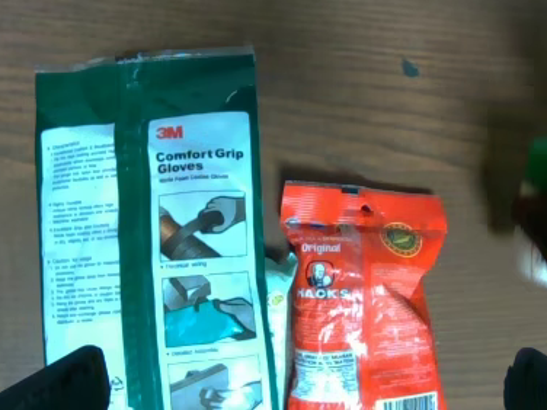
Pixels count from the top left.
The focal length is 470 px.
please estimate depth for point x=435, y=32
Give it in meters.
The z-distance from the camera to point x=435, y=32 is 0.351 m.
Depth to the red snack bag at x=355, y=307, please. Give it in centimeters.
The red snack bag at x=355, y=307 is at a depth of 28.9 cm.
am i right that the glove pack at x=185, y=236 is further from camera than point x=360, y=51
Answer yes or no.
no
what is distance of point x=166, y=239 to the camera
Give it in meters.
Point x=166, y=239 lies at roughly 0.274 m from the camera.
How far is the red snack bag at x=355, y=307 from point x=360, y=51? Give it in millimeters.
The distance from the red snack bag at x=355, y=307 to point x=360, y=51 is 183 mm.
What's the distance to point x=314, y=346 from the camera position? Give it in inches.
From the lens, point x=314, y=346 is about 11.3 in away.
